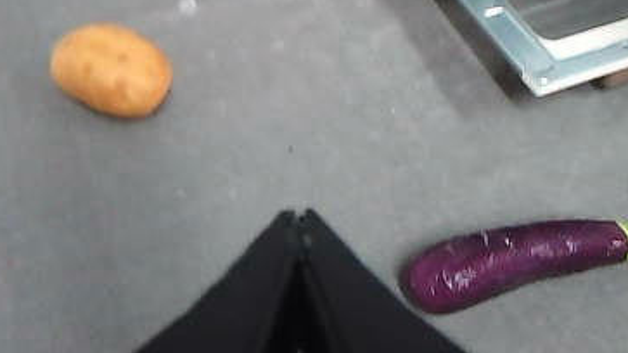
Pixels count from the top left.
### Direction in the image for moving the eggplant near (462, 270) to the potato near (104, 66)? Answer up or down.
Up

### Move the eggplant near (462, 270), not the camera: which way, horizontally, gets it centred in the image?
Left

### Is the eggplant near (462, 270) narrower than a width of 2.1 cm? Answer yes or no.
No

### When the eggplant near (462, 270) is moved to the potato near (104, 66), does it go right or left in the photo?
Left

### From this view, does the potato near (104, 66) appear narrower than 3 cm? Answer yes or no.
No

